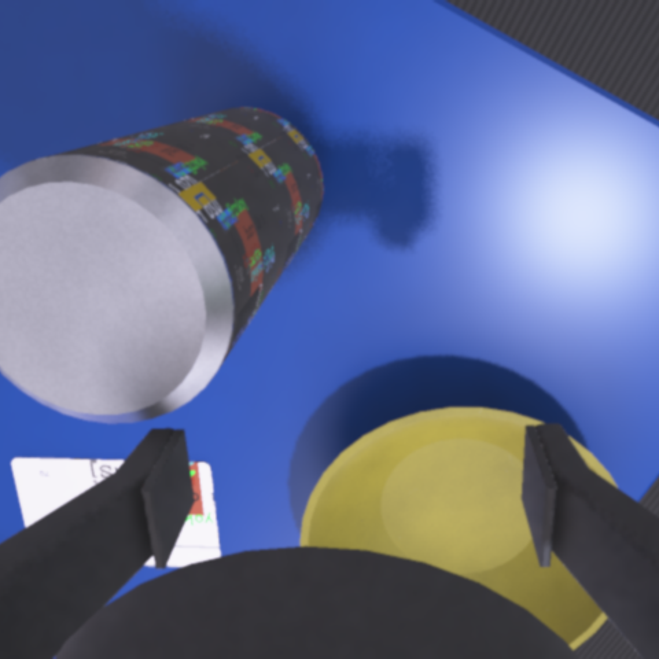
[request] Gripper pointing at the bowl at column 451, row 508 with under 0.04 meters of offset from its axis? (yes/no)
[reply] No.
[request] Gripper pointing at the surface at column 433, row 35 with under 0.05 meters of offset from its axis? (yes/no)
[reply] No.
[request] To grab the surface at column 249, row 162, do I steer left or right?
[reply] Left.
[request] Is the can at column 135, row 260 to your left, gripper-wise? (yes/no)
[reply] Yes.
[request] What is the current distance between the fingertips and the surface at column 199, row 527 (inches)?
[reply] 7.2 inches.
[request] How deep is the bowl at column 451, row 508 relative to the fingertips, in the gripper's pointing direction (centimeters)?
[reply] 11.6 centimeters.
